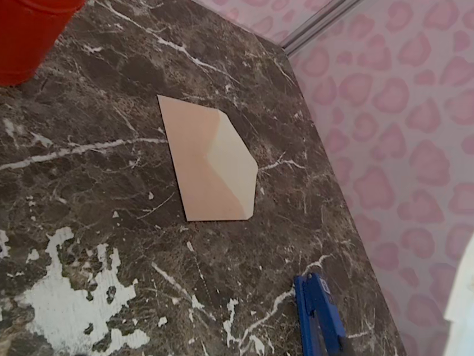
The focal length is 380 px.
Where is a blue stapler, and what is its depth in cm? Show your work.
Position in the image: (318, 312)
Endpoints: (302, 344), (344, 339)
Size in the image = √((344 − 302)² + (344 − 339)²) = 42 px
Actual size ≈ 5.5 cm
Depth = focal length × actual size / size in the image = 380 × 5.5 / 42 = 49.8 cm
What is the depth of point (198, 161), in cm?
49.1
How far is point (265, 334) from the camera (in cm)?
44.5
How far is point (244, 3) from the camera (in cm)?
77.4
